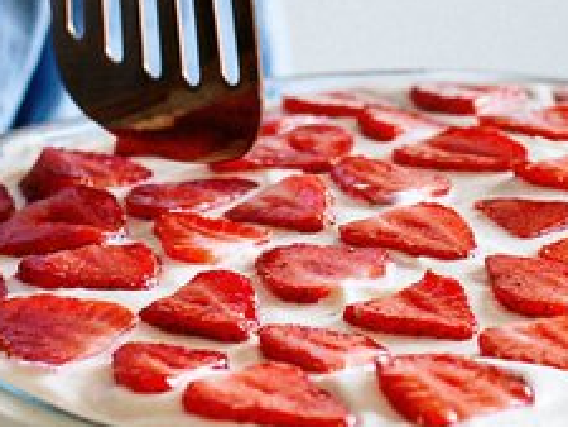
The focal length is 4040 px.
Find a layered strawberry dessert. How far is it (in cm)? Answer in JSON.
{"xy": [410, 372], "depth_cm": 86.9}
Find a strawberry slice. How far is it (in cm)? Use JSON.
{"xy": [268, 400], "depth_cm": 85.9}
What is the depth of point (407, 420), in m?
0.858
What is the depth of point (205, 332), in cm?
90.0
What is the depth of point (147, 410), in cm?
86.3
